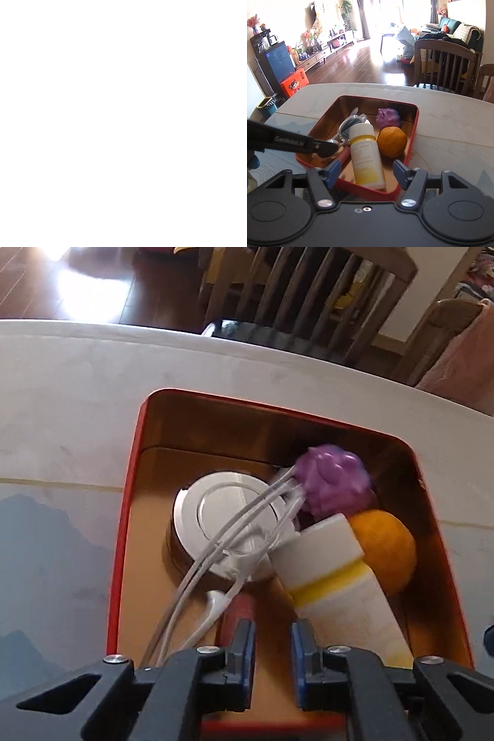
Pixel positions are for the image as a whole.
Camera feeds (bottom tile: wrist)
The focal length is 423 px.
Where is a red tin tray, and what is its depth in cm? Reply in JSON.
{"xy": [120, 548], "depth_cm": 17.1}
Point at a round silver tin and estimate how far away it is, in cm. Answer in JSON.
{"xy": [216, 508], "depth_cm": 23.7}
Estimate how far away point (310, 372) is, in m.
0.40
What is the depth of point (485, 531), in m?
0.36
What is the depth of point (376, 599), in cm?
19.8
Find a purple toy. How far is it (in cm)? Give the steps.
Position in the image: (331, 483)
Edge pixels: (301, 489), (368, 473)
Size in pixels = sqrt((368 - 301)^2 + (489 - 473)^2) = 69 px
Real size: about 4.3 cm
Distance = focal length * real size / size in pixels = 423 * 4.3 / 69 = 26.4 cm
